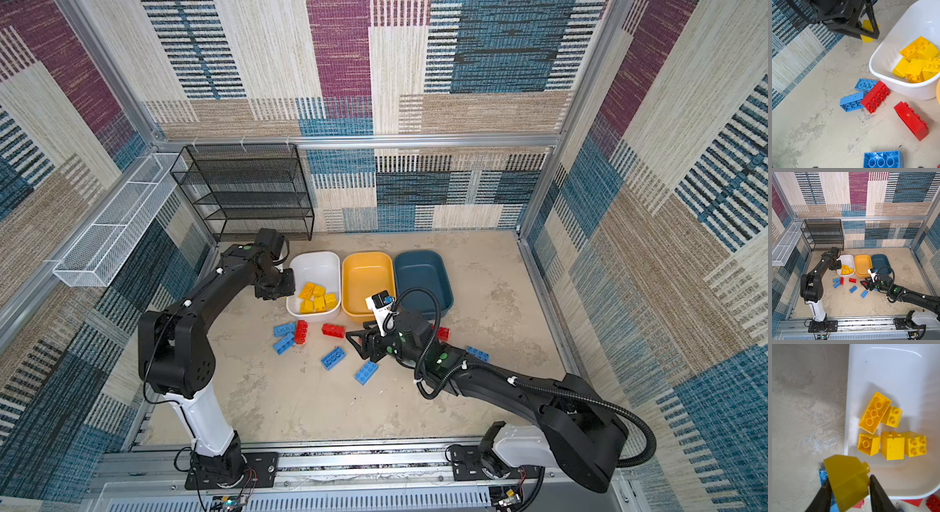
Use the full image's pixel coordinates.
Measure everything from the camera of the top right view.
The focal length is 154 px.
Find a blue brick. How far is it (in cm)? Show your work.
Position in the image: (882, 163)
Opposite edges: (863, 163), (903, 163)
Size in the image = 903 − 863 = 40 px
True size ≈ 6.9 cm
Distance from the camera = focal length × true size / size in the image = 154 × 6.9 / 40 = 26.6 cm
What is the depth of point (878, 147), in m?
0.295
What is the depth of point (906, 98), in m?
0.330
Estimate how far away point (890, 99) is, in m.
0.345
